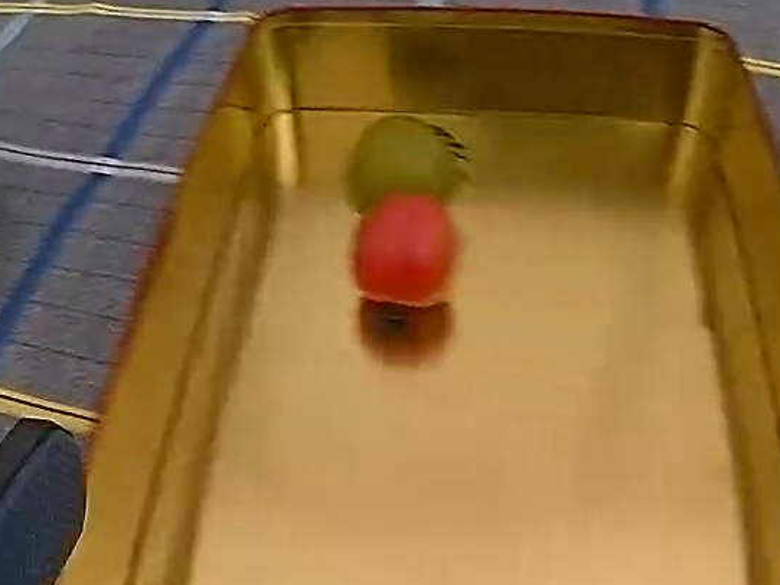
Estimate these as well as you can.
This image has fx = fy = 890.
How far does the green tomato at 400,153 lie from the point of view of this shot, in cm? 28.9 centimeters.
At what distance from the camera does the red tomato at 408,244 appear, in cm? 26.4 centimeters.
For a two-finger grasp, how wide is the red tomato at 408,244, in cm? 3.1 centimeters.
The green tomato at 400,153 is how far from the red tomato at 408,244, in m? 0.038 meters.
